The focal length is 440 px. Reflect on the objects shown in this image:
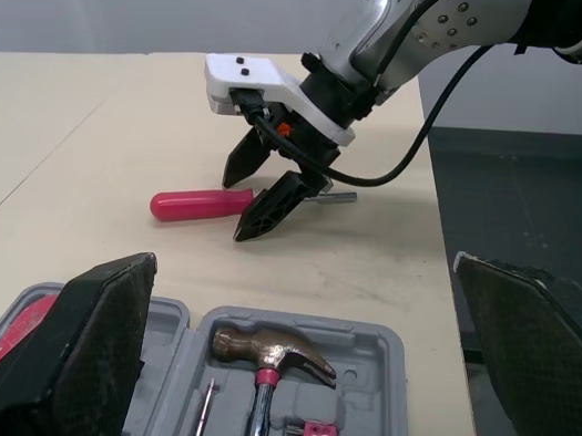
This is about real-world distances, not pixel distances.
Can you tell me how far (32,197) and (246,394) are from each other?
0.303 metres

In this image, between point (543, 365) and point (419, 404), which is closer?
point (543, 365)

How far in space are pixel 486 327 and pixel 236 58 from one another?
0.257 m

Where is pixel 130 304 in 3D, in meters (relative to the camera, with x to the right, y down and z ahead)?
(-0.031, 0.017, 0.083)

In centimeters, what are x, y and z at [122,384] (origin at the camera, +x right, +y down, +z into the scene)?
(-3.0, 3.0, 7.7)

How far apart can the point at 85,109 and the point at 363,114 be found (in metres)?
0.388

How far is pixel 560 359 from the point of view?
0.069 m

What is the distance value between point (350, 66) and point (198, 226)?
0.568ft

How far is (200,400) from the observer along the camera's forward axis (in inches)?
9.05

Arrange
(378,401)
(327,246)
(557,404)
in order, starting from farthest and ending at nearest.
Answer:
(327,246)
(378,401)
(557,404)

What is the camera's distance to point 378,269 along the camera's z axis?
0.325m

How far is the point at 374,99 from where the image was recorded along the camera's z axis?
0.310 metres

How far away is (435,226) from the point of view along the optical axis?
0.360 metres

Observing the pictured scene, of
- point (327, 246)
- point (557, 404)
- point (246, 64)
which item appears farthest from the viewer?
point (327, 246)

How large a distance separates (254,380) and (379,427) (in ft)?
0.226

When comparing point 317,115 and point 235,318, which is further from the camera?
point 317,115

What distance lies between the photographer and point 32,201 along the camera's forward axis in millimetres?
400

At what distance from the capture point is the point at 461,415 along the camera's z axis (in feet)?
0.790

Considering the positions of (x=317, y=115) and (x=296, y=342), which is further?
(x=317, y=115)

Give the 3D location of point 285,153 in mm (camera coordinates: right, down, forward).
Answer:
(-4, -46, 318)

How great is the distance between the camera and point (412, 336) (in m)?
0.280

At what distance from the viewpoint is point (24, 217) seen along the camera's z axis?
1.255 ft

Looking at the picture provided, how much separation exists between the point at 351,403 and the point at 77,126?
44.6 cm
